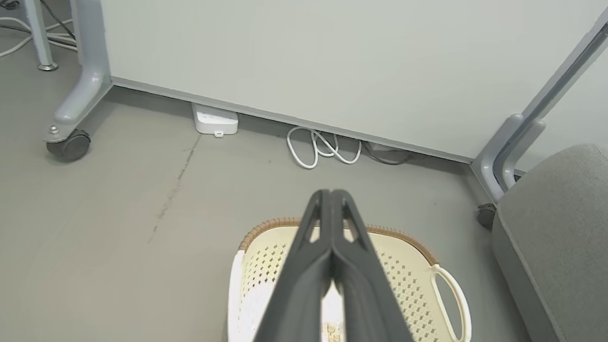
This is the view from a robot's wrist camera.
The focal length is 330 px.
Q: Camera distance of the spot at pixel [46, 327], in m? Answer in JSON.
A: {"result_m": 0.433}
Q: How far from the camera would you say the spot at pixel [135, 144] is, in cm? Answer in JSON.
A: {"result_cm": 69.9}
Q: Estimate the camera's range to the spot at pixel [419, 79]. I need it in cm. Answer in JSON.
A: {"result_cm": 70.1}
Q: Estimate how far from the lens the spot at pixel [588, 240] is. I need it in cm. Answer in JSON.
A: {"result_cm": 44.8}
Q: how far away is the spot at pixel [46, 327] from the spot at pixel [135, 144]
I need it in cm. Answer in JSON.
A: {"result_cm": 37.0}
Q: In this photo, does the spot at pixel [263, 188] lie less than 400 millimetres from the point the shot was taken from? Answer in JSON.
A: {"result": false}
